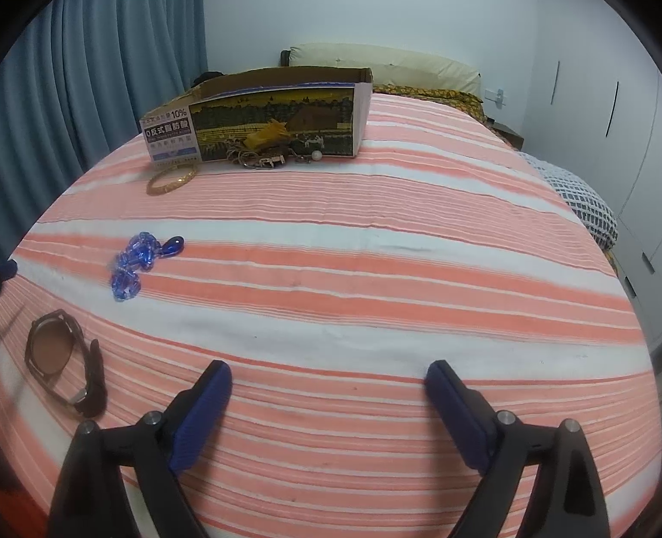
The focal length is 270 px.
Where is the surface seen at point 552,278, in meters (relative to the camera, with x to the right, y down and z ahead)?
(0.175, 0.003, 0.154)

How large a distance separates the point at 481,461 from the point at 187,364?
0.13 m

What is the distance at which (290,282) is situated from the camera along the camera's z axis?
0.15m

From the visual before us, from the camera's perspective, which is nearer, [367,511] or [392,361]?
[367,511]

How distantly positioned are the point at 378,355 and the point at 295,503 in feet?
0.26

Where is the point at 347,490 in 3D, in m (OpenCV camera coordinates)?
(0.007, 0.086, 0.076)

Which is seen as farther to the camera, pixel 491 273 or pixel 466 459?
pixel 491 273

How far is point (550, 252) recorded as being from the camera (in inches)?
6.90

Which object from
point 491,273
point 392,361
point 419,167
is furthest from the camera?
point 419,167

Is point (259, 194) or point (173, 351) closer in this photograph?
point (173, 351)

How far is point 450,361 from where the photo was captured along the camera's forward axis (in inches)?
4.56

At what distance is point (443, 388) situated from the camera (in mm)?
90

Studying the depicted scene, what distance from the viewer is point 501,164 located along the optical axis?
30.0cm

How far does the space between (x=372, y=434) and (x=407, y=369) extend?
1.39 inches

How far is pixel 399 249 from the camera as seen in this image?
171mm

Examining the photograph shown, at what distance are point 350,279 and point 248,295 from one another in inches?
2.33

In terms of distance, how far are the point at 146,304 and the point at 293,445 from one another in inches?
4.91

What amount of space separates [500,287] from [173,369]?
7.89 inches

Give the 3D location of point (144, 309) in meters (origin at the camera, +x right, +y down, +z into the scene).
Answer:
(-0.118, 0.023, 0.136)

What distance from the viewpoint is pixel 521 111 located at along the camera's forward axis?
1818 mm

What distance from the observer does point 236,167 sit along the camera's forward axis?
27.0 cm

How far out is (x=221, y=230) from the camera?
187 mm

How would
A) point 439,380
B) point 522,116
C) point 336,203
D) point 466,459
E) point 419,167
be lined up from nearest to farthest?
point 466,459, point 439,380, point 336,203, point 419,167, point 522,116
